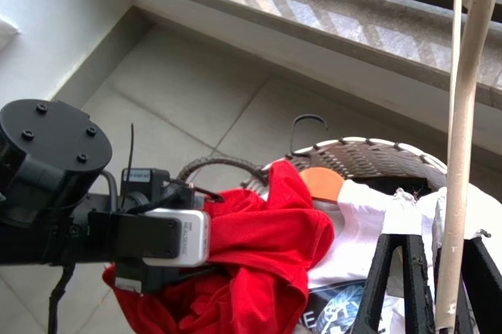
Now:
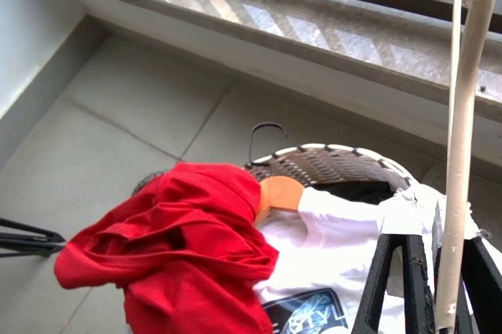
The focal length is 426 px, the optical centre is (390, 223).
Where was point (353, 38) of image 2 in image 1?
[395, 35]
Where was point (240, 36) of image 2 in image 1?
[283, 30]
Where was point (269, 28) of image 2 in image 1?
[313, 23]
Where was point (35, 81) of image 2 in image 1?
[81, 68]
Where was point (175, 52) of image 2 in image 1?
[215, 44]
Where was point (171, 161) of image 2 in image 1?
[206, 150]
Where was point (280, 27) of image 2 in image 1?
[322, 22]
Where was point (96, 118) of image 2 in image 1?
[136, 106]
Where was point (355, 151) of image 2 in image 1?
[397, 146]
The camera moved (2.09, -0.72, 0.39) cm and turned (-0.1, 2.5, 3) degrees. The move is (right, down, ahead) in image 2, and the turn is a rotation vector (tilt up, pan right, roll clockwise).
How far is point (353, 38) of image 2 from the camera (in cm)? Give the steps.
Same point in image 1: (395, 35)
Lens distortion: small
Corrected for the turn = (395, 35) rotated by (0.1, -2.5, -3) degrees = (367, 34)
Parallax in x = 367 - 353 = 14 px
Pixels from centre = 367 - 390 = -23 px
Depth = (focal length * move right - pixels from centre * move ahead) / parallax = (426 * 2.09 - (-23) * 0.39) / 14 = (890.34 - (-8.97)) / 14 = 899.31 / 14 = 64.2 cm
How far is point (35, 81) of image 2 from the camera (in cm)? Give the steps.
Same point in image 1: (81, 68)
Lens distortion: too large to triangulate
Depth: about 120.7 cm
